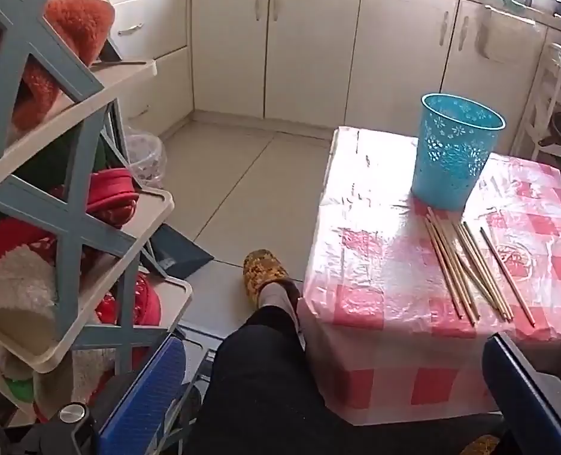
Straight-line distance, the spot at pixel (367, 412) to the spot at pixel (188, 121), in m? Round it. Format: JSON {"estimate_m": 1.62}
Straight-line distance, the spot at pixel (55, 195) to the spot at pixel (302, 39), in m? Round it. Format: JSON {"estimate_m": 1.34}
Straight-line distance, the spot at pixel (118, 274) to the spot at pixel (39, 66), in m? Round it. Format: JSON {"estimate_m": 0.22}
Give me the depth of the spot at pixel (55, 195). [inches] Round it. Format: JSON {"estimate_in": 11}
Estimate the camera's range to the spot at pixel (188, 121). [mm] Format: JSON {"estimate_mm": 1745}
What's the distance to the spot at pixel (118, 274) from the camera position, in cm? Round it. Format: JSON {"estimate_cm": 35}
